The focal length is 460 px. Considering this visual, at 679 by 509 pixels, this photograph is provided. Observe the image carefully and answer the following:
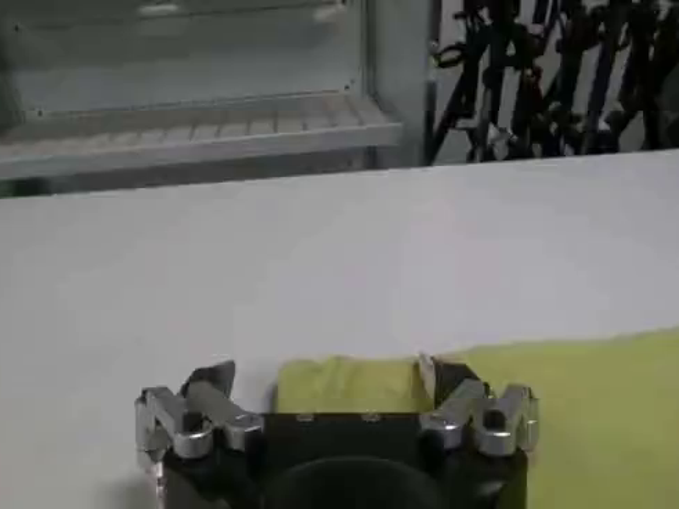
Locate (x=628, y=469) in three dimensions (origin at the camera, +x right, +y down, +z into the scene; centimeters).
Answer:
(11.5, 8.6, 19.0)

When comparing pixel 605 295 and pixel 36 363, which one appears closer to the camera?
pixel 36 363

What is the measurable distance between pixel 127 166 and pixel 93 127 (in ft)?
0.767

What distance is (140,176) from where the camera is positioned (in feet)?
3.831

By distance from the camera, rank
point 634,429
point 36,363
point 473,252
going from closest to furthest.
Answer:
point 634,429, point 36,363, point 473,252

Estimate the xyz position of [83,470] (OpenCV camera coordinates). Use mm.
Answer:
(-113, 96, 191)

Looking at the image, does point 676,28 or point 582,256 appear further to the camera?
point 676,28

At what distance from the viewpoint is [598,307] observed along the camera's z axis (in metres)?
0.288

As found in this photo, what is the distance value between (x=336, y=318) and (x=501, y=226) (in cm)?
17.7

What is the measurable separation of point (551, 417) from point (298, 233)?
0.232m

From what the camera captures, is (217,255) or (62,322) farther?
(217,255)

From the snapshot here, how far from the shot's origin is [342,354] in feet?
0.832

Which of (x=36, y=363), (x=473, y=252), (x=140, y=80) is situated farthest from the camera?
(x=140, y=80)

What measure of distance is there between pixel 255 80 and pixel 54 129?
0.500 m

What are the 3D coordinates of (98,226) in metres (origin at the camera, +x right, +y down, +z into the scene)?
(-0.222, -0.026, 0.402)

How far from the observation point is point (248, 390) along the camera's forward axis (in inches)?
9.16

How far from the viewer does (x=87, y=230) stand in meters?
0.397

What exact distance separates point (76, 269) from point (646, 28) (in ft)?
4.240

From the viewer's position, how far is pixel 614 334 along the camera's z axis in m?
0.266

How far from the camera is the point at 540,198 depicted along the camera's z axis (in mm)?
426

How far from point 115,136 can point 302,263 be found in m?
0.781

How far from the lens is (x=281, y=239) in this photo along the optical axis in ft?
1.217

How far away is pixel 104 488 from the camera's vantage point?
184 mm
